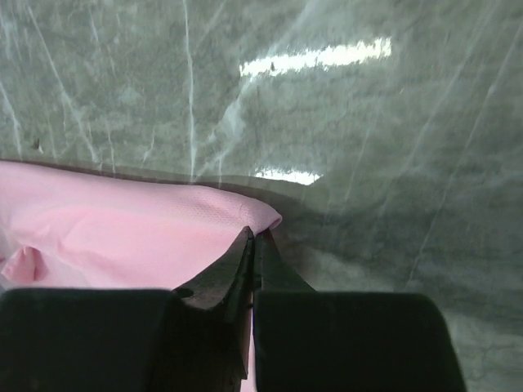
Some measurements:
Q: How far in front of the tool tip does the pink cloth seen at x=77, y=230 sit along the gripper's axis, ignoring sideways offset?
A: Roughly 6.7 centimeters ahead of the tips.
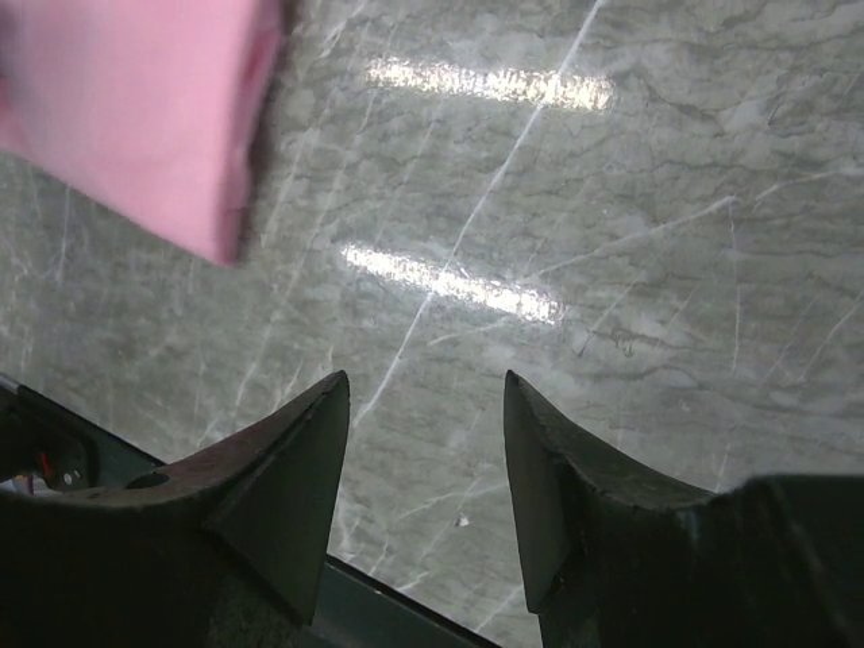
Q: How far in front of the tool tip does the pink cloth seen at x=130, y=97 sit along the gripper's axis, ignoring sideways offset?
A: Roughly 21.3 centimeters ahead of the tips.
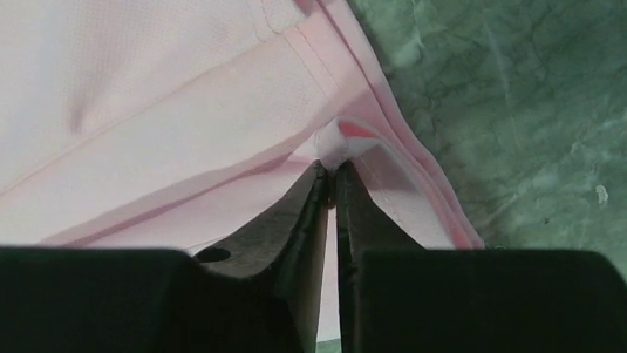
Q: How far in front of the tool tip does the pink cloth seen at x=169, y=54 sit along the gripper's axis, ignoring sideways offset?
A: Roughly 3.8 centimeters ahead of the tips.
